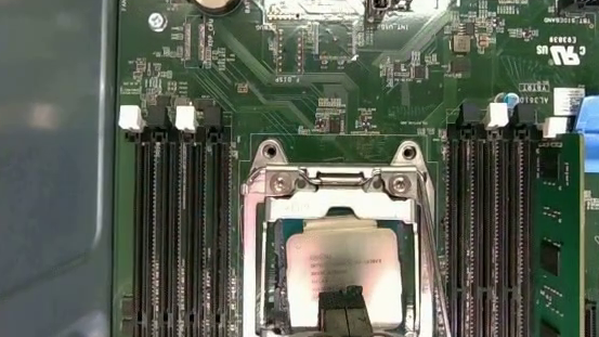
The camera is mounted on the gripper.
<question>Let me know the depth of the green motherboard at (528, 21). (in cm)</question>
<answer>18</answer>
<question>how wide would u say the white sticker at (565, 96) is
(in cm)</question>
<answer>1</answer>
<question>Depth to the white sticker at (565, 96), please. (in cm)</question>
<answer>17</answer>
